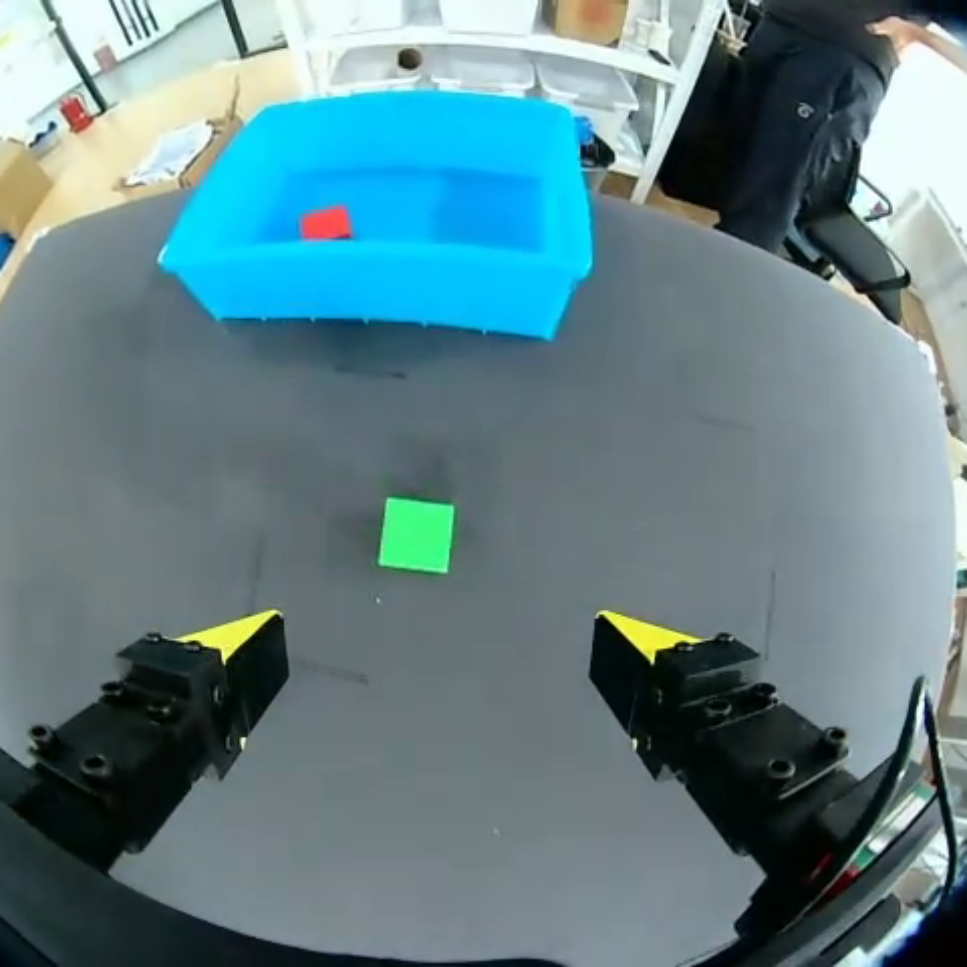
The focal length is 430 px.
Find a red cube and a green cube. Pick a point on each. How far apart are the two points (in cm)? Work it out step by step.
Red cube: pixel (325, 224), depth ≈ 21.7 cm
Green cube: pixel (418, 532), depth ≈ 17.7 cm
Gap in the image plane ≈ 18.5 cm
Depth gap = 21.7 - 17.7 = 4.0 cm
Straight-line distance = sqrt(gap in the image plane^2 + depth gap^2) = sqrt(18.5^2 + 4.0^2) = 18.9 cm
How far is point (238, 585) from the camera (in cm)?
19.7
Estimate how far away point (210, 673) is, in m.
0.061
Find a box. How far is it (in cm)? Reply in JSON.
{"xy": [383, 293], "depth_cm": 20.4}
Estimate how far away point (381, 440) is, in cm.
21.6
